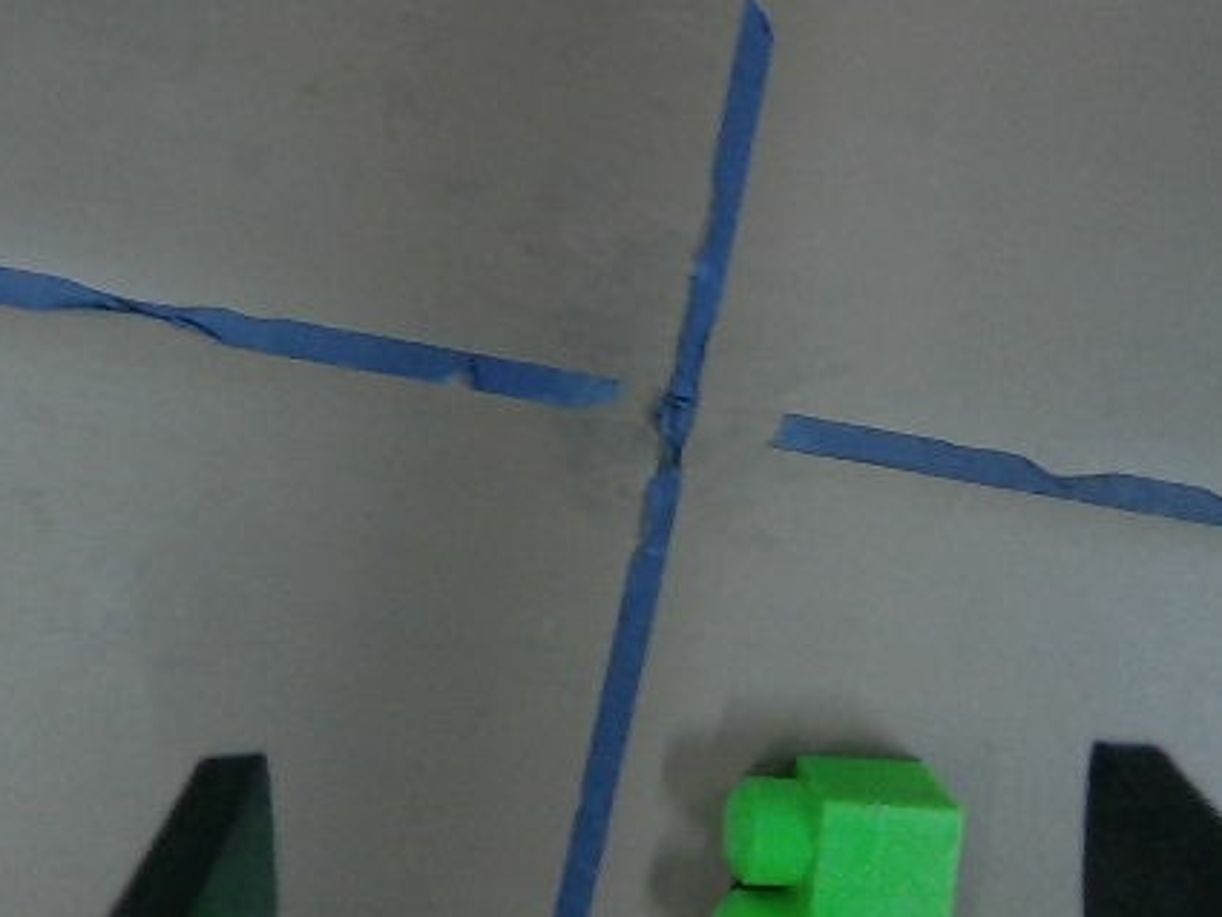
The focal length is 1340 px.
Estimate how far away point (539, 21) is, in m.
0.355
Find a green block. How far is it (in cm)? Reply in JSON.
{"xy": [843, 846], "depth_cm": 34.6}
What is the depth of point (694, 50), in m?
0.360
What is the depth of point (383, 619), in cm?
36.5
